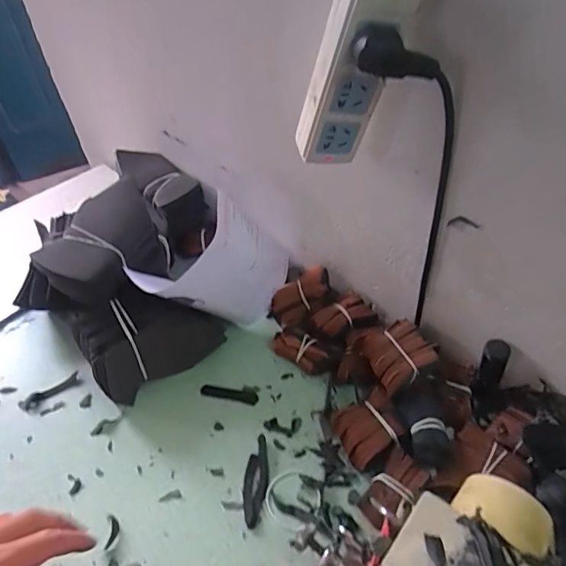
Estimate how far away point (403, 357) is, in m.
0.506
